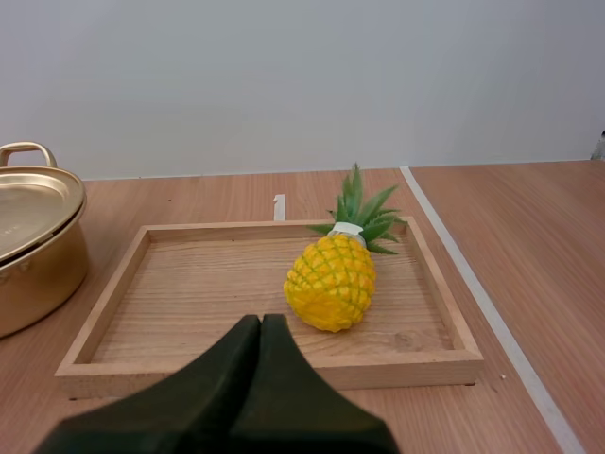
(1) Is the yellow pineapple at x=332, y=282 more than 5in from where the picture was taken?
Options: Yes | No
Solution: Yes
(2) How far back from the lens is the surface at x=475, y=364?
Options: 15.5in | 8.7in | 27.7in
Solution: 8.7in
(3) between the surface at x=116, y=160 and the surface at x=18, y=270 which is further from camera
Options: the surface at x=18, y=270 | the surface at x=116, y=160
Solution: the surface at x=116, y=160
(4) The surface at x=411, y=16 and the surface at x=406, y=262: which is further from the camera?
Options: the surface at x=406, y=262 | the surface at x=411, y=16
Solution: the surface at x=411, y=16
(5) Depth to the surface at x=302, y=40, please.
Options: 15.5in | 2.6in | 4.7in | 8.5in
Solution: 15.5in
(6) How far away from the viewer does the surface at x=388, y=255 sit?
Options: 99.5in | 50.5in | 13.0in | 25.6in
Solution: 13.0in
